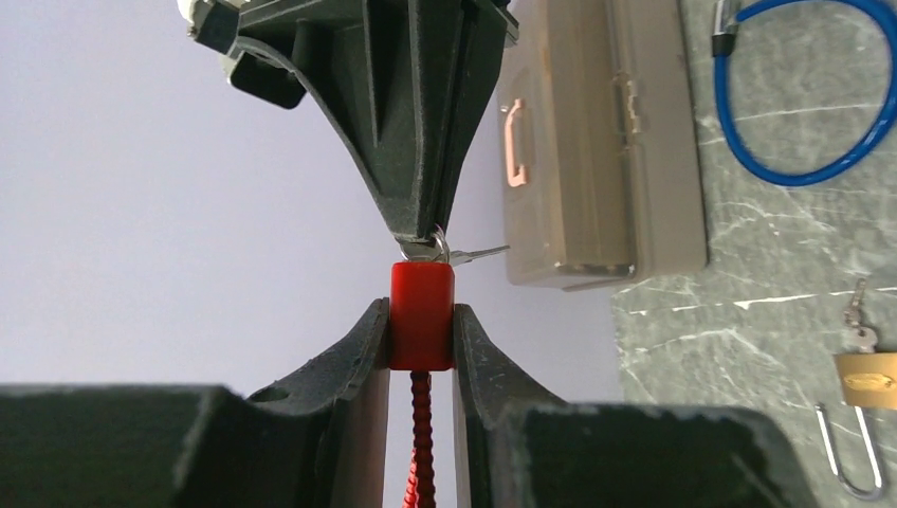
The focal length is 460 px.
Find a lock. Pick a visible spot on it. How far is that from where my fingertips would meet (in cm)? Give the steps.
Where the fingertips would meet: pixel (428, 310), depth ≈ 14.9 cm
Lock: pixel (867, 369), depth ≈ 38.5 cm
Forward = object depth - fingertip depth = 38.5 - 14.9 = 23.6 cm
Right of the fingertips ≈ 36.5 cm
Down from the fingertips ≈ 7.9 cm
Distance = √(forward² + right² + down²) = √(23.6² + 36.5² + 7.9²) = 44.2 cm
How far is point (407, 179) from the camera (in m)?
0.15
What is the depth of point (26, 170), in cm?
66.6
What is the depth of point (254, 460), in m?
0.05
